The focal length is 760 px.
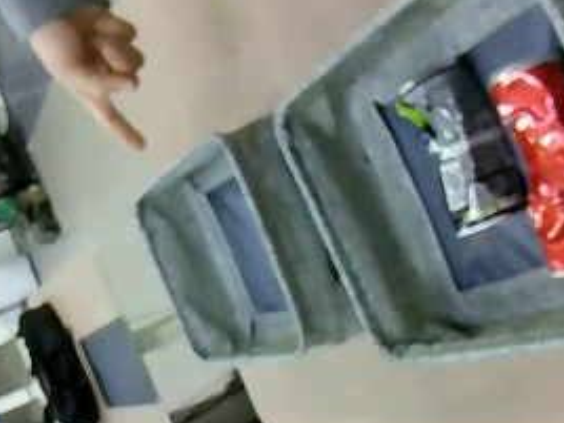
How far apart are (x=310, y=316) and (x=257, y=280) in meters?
0.233

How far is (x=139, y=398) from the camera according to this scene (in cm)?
198.4

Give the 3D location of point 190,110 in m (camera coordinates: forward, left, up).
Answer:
(0.907, 0.106, 0.120)

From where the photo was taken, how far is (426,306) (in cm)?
61.4

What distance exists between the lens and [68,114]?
427.5 centimetres

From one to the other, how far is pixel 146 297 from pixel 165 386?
0.749ft

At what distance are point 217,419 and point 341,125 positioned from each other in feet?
4.958

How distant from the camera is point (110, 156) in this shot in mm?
3856

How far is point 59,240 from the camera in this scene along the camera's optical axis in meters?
5.418

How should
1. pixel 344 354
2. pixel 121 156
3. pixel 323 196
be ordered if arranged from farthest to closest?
pixel 121 156 → pixel 344 354 → pixel 323 196

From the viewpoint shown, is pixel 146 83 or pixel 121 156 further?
pixel 121 156

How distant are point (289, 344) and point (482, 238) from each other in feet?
0.929

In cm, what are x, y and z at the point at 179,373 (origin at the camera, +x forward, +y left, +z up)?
(190.4, 25.3, -40.7)

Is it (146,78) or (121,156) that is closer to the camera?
(146,78)

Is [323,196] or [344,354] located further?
[344,354]

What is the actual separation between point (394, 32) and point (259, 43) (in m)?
0.241

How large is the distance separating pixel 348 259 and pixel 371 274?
23 millimetres

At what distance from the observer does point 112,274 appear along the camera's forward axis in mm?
1909

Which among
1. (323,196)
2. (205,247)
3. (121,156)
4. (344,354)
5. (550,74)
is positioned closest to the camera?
(550,74)

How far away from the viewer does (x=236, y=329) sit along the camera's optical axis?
0.937 meters

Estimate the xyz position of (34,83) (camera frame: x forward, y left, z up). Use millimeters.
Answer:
(4631, 1520, 828)

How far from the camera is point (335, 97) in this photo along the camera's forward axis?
0.614m

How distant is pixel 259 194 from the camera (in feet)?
2.228
